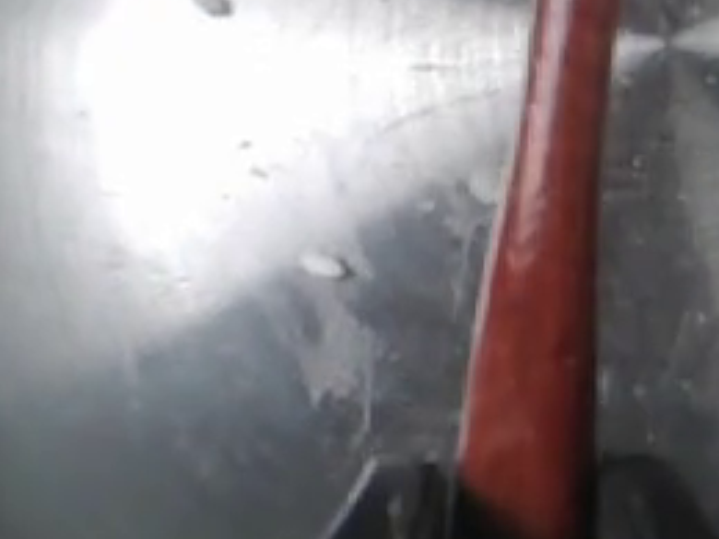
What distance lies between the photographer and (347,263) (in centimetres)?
15.1

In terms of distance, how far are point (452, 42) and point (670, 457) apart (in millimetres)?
51

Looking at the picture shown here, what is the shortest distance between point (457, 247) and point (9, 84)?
5.4cm

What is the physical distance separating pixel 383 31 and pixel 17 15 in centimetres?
4.2

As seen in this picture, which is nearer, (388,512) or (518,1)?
(388,512)

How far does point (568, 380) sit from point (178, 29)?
7.4cm

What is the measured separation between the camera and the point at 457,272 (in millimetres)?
148

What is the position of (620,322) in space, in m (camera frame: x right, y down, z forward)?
(0.028, 0.006, 0.144)

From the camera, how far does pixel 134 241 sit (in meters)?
0.156

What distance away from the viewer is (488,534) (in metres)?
0.105

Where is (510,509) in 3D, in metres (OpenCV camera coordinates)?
(0.011, 0.018, 0.104)

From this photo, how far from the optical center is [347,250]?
0.152 m

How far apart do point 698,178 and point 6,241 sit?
3.01 inches

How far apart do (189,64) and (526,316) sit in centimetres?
6.7

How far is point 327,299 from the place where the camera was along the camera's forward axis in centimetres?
15.1

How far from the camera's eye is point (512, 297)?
106mm

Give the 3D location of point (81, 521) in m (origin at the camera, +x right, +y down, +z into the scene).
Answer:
(-0.029, 0.026, 0.150)

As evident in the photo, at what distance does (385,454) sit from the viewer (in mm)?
147

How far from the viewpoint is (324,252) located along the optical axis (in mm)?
152
